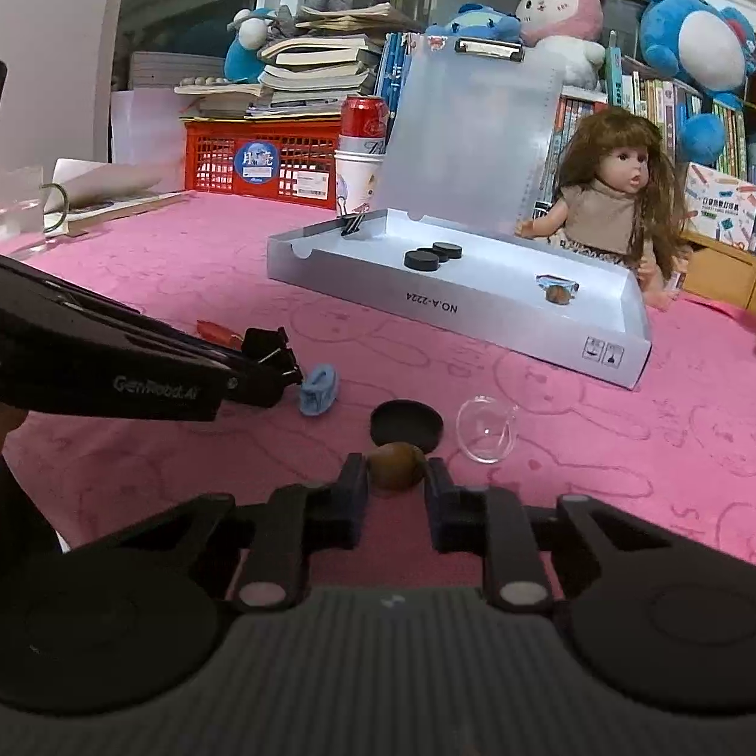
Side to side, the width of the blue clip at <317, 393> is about 18 mm.
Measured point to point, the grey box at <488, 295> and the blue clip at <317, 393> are 139 mm apart.
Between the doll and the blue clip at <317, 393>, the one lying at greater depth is the doll.
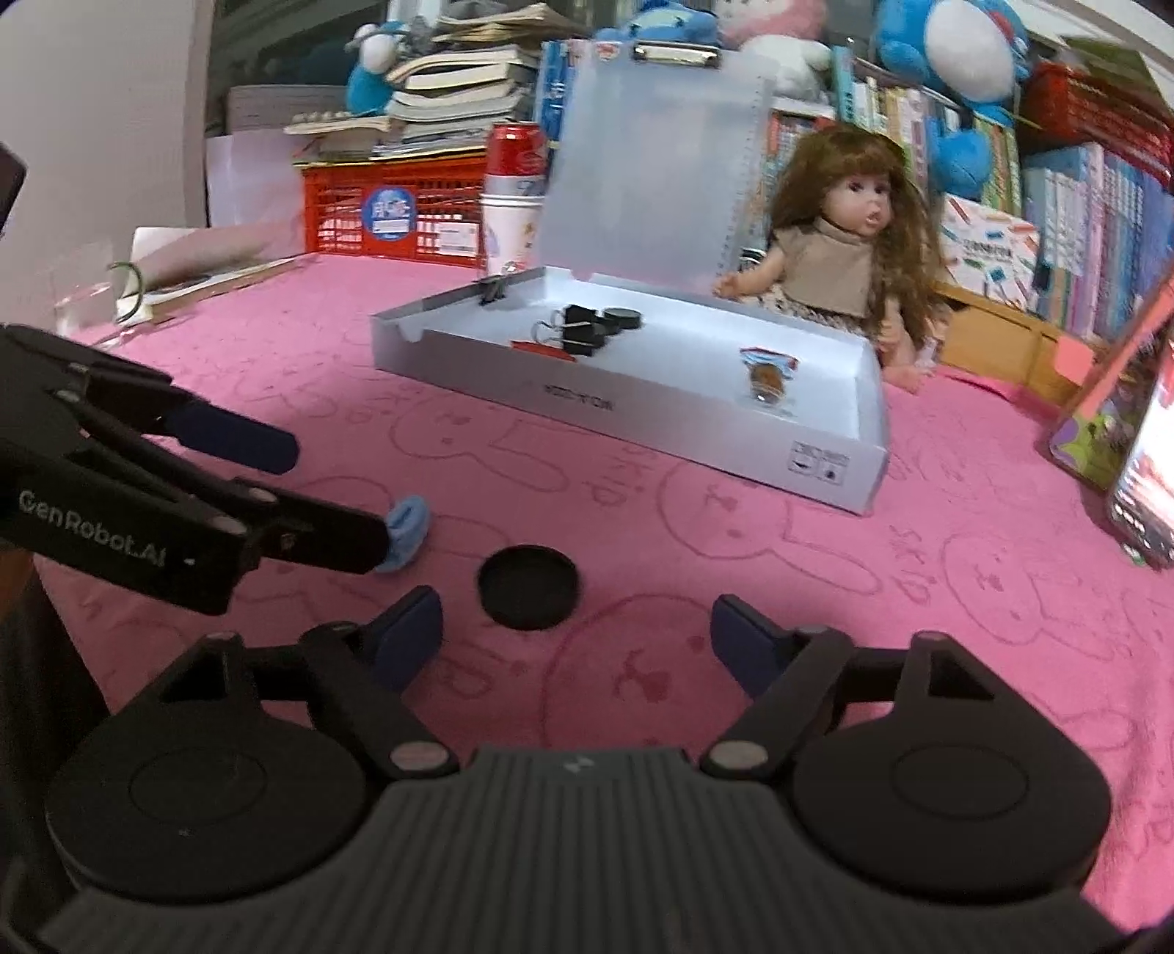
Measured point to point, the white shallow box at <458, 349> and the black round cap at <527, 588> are 164 mm apart.
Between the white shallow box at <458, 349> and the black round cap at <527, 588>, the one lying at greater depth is the white shallow box.
